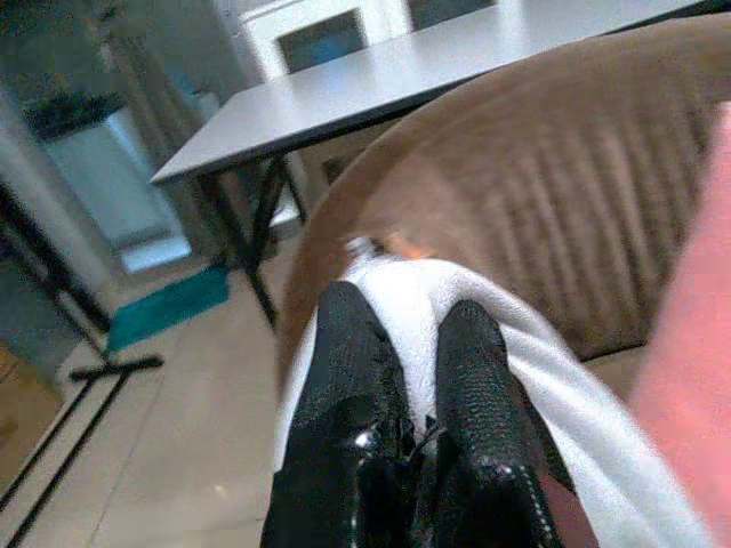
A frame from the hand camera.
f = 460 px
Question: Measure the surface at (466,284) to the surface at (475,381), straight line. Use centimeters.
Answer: 3.3 centimeters.

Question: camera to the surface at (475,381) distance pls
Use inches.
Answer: 2.5 inches.

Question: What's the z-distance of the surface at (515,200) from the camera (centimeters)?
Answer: 55.1 centimeters.

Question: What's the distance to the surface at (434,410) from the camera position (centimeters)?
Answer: 6.8 centimeters.

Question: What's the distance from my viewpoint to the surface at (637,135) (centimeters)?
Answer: 54.3 centimeters.

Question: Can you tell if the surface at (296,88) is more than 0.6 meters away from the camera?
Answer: Yes.

